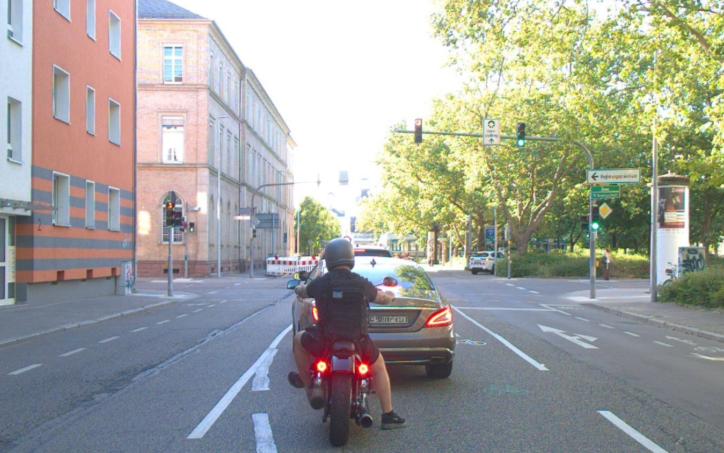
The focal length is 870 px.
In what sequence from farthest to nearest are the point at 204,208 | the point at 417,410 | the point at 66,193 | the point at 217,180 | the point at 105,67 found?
the point at 217,180 > the point at 204,208 > the point at 105,67 > the point at 66,193 > the point at 417,410

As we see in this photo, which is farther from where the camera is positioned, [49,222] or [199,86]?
[199,86]

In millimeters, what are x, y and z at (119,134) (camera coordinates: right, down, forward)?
(-8255, -2971, 29789)

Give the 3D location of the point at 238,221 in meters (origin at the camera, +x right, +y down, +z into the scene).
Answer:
(-8.53, -0.33, 60.13)

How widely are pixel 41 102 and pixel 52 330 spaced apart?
7.77 meters

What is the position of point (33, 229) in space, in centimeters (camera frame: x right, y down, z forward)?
(-832, 6, 2215)

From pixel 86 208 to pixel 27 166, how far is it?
14.6ft

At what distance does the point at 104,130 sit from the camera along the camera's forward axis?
91.6 feet

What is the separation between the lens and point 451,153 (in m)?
60.5

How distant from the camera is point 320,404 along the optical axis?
6694mm

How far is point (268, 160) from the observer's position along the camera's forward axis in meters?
75.6

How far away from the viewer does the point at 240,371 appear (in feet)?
37.6

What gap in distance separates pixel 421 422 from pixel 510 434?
2.81ft

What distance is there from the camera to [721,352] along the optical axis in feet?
46.0

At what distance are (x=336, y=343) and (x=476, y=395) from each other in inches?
109

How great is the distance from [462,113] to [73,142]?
30701 millimetres

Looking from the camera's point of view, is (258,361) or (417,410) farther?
(258,361)

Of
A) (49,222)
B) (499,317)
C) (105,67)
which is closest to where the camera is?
(499,317)

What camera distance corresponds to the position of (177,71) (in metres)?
48.9

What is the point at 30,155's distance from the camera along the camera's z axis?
866 inches

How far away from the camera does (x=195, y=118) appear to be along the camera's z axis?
159 feet

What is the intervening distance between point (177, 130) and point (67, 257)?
31058 mm
